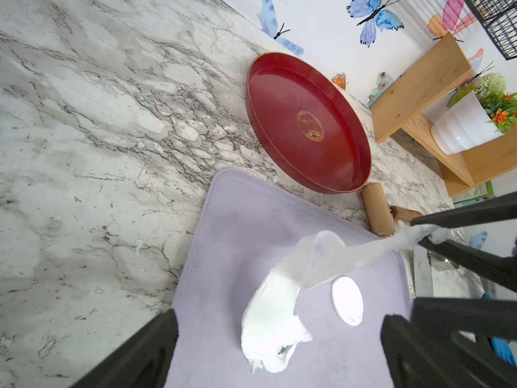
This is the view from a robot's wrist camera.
Prompt: Distance of the round red tray at pixel [308, 131] from the lens in inches?
Response: roughly 17.2 in

Prompt: Left/right offset of the round red tray at pixel [308, 131] with respect to the end effector in inches?
Response: right by 2.4 in

